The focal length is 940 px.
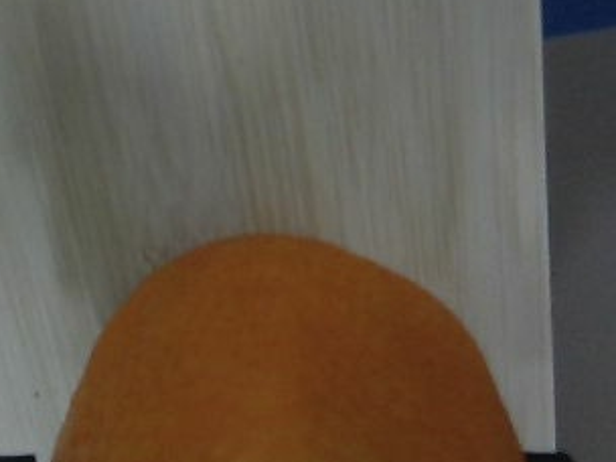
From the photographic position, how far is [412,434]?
12.6 centimetres

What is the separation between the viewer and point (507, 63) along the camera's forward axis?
161 millimetres

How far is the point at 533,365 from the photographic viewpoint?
193mm

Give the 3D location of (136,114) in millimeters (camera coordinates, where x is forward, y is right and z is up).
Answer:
(158, -29, 20)

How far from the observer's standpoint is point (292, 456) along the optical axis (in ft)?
0.391

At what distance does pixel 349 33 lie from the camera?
15.5 centimetres

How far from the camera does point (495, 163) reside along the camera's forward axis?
170mm

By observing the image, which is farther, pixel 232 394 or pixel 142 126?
pixel 142 126

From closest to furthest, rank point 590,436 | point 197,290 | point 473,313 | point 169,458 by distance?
point 169,458 < point 197,290 < point 473,313 < point 590,436

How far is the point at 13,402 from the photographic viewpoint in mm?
184

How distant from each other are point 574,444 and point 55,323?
11.3cm

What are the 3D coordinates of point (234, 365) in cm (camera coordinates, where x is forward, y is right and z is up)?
(12.8, -1.0, -1.8)

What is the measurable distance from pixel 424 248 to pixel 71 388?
0.073 meters

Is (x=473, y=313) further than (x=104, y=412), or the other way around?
(x=473, y=313)

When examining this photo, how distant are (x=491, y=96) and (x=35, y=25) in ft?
0.255

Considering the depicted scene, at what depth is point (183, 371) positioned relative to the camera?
5.10 inches

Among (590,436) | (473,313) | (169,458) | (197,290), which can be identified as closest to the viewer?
(169,458)

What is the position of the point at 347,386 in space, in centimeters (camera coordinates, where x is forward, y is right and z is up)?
(12.7, 0.5, -2.0)

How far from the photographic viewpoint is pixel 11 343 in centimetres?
17.8

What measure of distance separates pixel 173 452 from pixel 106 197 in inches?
2.30

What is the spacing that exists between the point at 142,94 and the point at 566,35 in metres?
0.075
